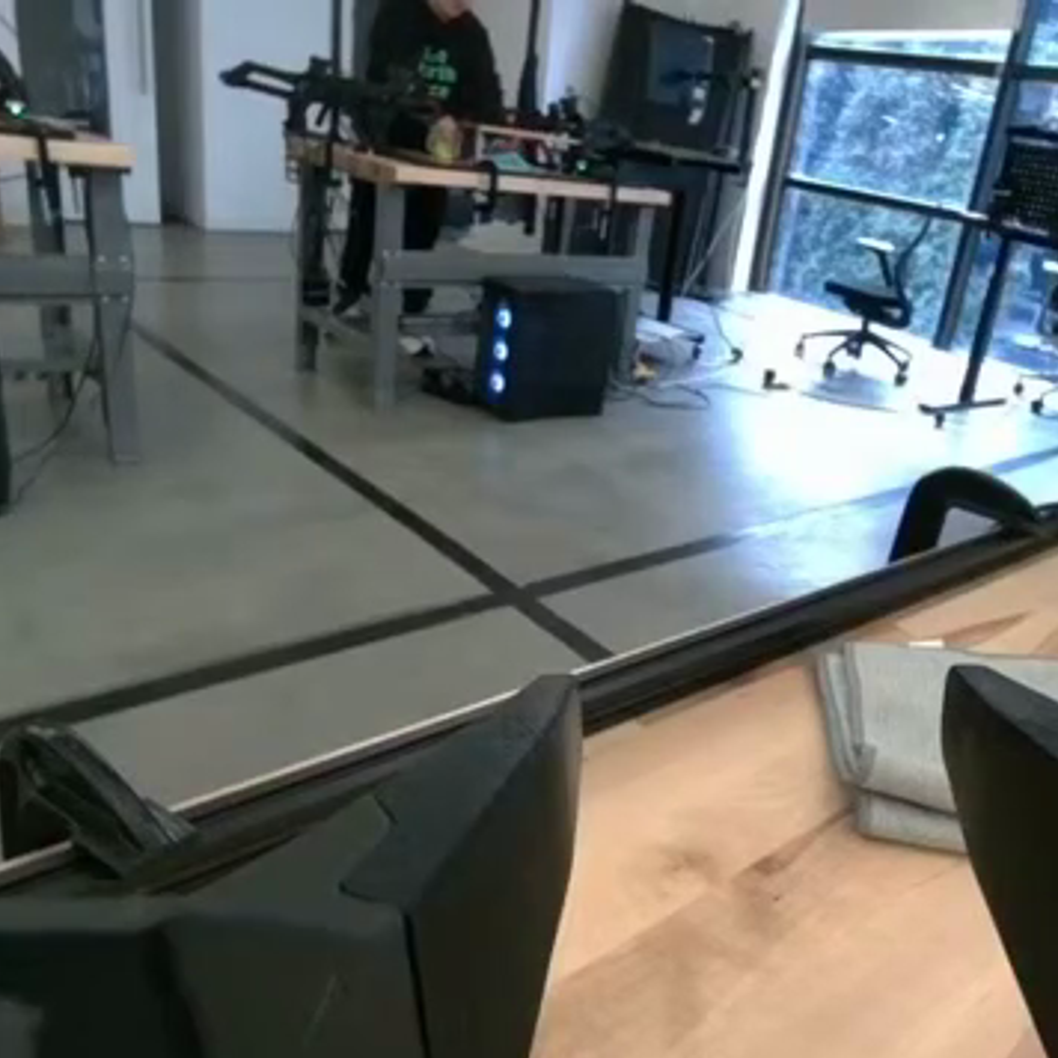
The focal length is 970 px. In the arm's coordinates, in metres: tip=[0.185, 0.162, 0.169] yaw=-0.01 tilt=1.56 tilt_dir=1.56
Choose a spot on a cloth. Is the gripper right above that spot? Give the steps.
Cloth: at (881, 682)
Spot straight below the gripper: below the image
Offset right in the image ≈ 0.122 m
Offset up in the image ≈ 0.321 m
Image right, in the arm's axes = (cos(yaw), sin(yaw)) = (cos(-0.01), sin(-0.01)) = (1.000, -0.010)
Image up, in the arm's axes = (-sin(yaw), cos(yaw)) = (0.010, 1.000)
Move = offset right × image right + offset up × image up = 0.122 × (1.000, -0.010) + 0.321 × (0.010, 1.000) = (0.125, 0.320) m
Target = tip + move = (0.185, 0.162) + (0.125, 0.320) = (0.310, 0.482) m
Distance to move = √(0.125² + 0.320²) = 0.344 m
Lined up (within 0.02 m)? 0.344 ≥ 0.02, so no
